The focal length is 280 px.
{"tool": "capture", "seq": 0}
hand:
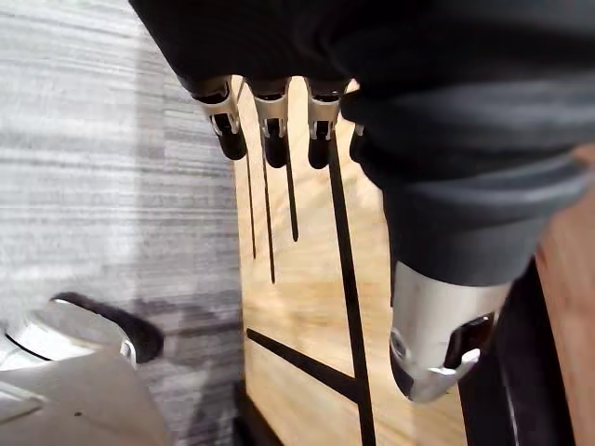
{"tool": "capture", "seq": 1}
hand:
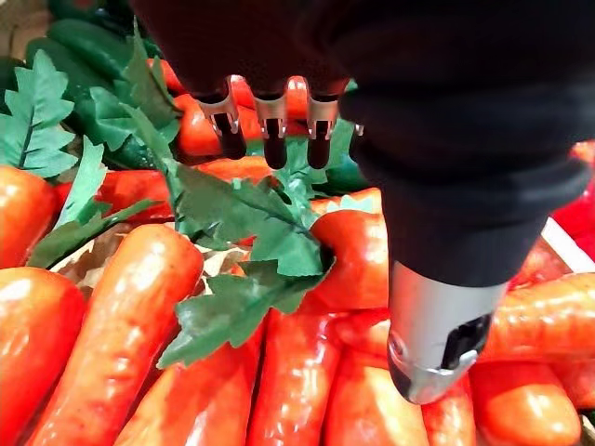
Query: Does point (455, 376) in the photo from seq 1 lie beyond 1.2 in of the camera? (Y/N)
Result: Y
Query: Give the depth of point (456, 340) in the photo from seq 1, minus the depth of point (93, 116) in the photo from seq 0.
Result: -22.9 in
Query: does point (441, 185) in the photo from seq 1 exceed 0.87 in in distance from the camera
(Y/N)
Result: Y
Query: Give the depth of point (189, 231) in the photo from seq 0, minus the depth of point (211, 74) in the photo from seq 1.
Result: 23.8 in
